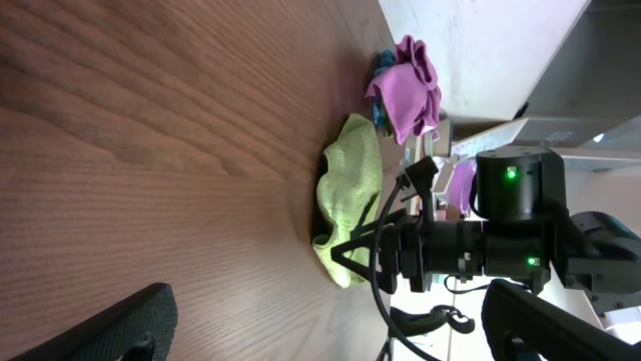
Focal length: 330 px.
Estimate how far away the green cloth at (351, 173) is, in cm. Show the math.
True span ≈ 23.4 cm
Edge pixels: (332, 277), (362, 117)
Span in the image = √((362 − 332)² + (277 − 117)²) = 163 px
Depth = focal length × true span ÷ span in the image = 330 × 23.4 ÷ 163 = 47.4 cm
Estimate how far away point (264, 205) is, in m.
0.301
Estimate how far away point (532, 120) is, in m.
1.808
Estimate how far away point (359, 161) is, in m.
0.441
